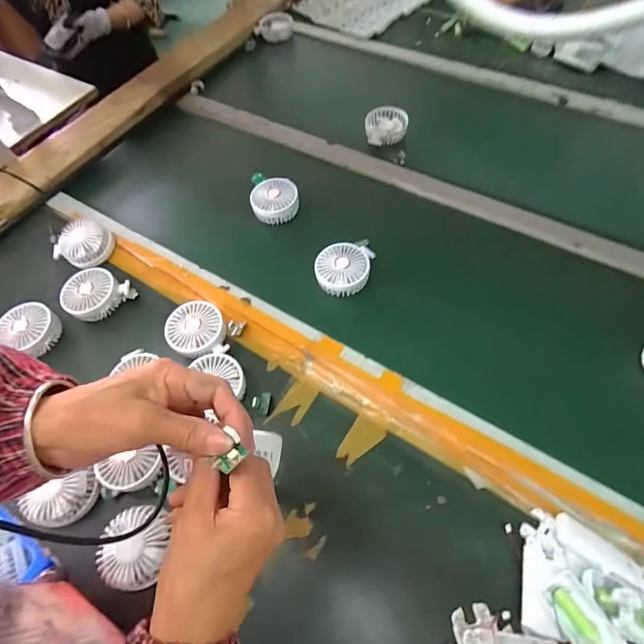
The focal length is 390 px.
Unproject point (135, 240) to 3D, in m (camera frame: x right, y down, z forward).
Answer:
(-0.355, -0.155, 0.735)

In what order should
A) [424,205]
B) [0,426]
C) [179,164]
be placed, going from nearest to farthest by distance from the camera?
1. [0,426]
2. [424,205]
3. [179,164]

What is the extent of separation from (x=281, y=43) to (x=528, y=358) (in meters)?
1.007

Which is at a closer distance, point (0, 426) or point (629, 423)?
point (0, 426)

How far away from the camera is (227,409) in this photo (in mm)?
273

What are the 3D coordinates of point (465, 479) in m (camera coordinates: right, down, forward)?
(0.190, 0.208, 0.510)

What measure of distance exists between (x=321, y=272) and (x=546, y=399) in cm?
38.5

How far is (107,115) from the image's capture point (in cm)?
84.2

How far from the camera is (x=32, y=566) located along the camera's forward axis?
492 mm

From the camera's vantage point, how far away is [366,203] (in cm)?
83.6

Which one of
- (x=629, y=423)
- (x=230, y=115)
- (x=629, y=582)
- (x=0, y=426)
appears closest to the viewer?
(x=0, y=426)

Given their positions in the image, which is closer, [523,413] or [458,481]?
[458,481]

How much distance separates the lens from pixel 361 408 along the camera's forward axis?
21.86 inches

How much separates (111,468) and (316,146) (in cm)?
68.4

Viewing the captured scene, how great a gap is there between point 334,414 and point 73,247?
558 mm

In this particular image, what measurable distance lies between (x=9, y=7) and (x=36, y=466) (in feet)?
5.131

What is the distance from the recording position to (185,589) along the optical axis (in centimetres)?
21.6

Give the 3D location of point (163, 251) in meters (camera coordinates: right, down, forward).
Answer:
(-0.295, -0.130, 0.719)

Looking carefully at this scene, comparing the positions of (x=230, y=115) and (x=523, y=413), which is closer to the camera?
(x=523, y=413)

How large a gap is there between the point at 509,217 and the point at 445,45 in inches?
20.16

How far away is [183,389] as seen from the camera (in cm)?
26.7

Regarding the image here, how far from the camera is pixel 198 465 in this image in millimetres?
274

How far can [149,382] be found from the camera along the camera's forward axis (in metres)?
0.258
